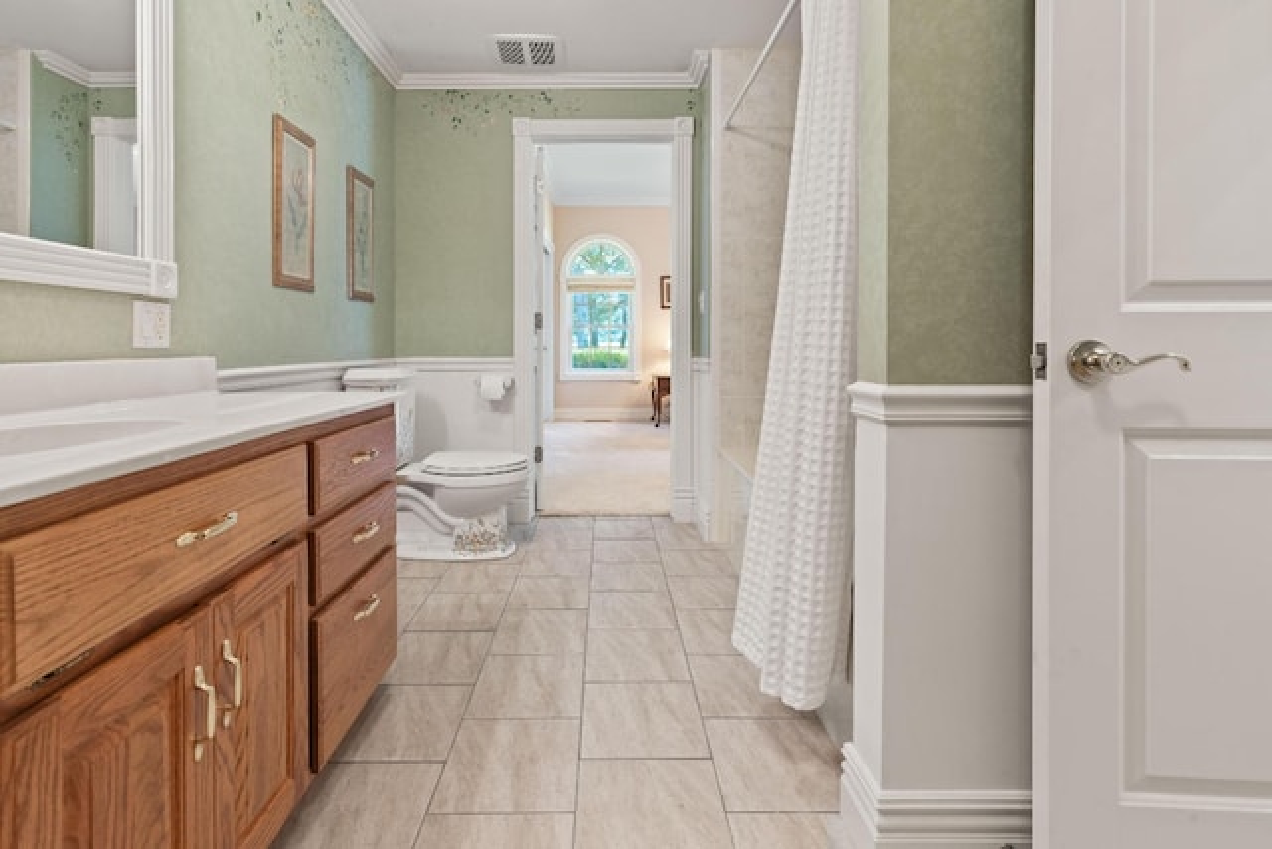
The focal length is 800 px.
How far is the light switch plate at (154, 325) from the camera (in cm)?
190.8
